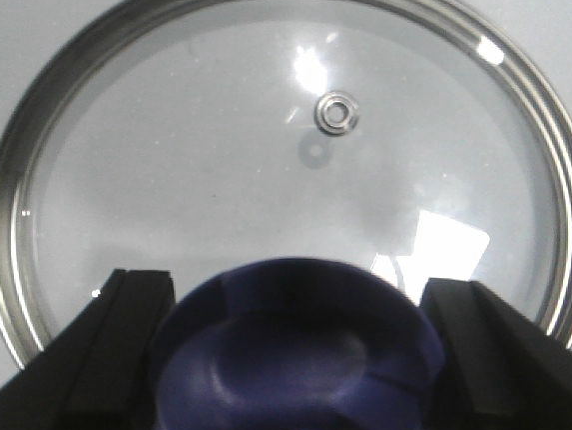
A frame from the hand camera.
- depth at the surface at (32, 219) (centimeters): 14.8
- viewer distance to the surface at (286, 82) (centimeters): 13.4
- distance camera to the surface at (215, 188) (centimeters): 14.4
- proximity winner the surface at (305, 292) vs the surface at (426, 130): surface at (305, 292)
